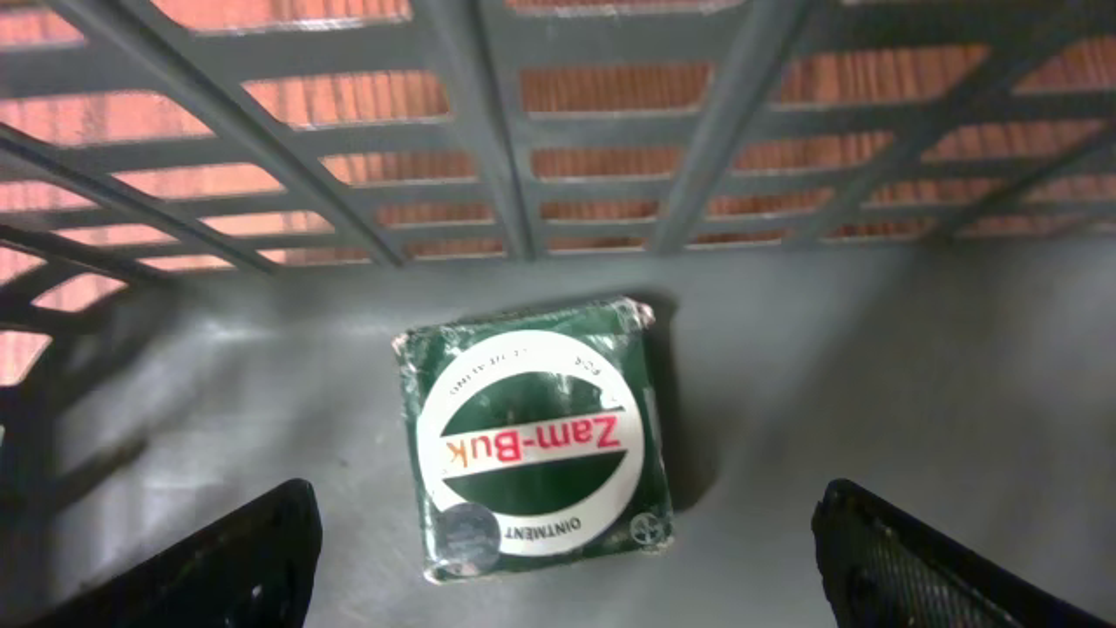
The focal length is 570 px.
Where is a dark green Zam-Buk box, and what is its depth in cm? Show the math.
Location: (529, 395)
Edges: (521, 314), (556, 564)
Span in pixels = √((556 − 521)² + (564 − 314)²) = 252 px
Real span ≈ 6.3 cm
Distance = focal length × real span ÷ span in pixels = 570 × 6.3 ÷ 252 = 14.2 cm
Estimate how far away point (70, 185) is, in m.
0.098
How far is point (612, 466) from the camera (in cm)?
14.0
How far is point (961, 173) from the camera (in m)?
0.116
